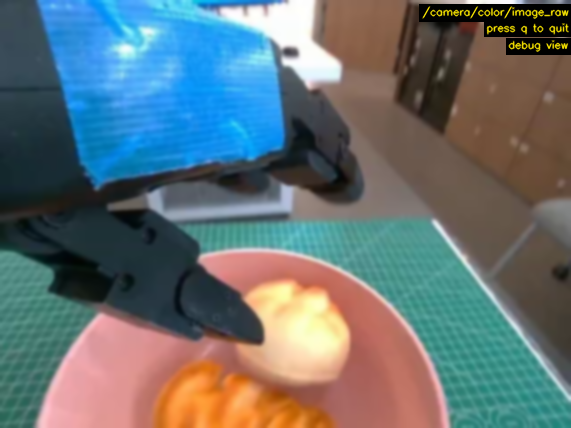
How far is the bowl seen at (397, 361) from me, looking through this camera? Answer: 21.0 centimetres
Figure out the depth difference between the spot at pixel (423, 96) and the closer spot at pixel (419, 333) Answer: 242.3 centimetres
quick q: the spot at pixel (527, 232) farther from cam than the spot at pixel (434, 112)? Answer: Nope
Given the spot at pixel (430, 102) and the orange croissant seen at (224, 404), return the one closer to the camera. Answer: The orange croissant seen at (224, 404)
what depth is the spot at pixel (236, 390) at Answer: 20.3 centimetres
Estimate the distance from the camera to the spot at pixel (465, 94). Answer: 216.2 centimetres
